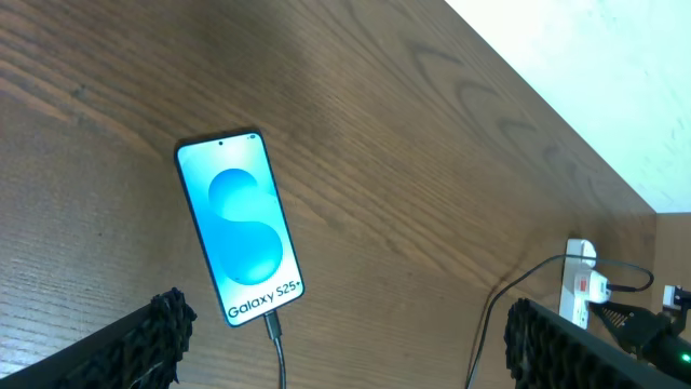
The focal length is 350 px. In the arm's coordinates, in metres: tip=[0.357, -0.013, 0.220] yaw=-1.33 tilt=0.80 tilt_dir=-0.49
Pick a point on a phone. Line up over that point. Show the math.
Phone: at (221, 161)
Going straight down, the gripper lands at: (184, 260)
Offset right in the picture ≈ 0.022 m
Offset up in the picture ≈ 0.083 m
Picture right, in the arm's axes = (cos(yaw), sin(yaw)) = (cos(-1.33), sin(-1.33)) = (0.238, -0.971)
Picture up, in the arm's axes = (-sin(yaw), cos(yaw)) = (0.971, 0.238)
Move = offset right × picture right + offset up × picture up = 0.022 × (0.238, -0.971) + 0.083 × (0.971, 0.238) = (0.086, -0.002) m
Goal = tip + move = (0.357, -0.013) + (0.086, -0.002) = (0.443, -0.015) m
Distance to move = √(0.086² + (-0.002)²) = 0.086 m
Lined up before moving (within 0.02 m)? 0.086 ≥ 0.02, so no
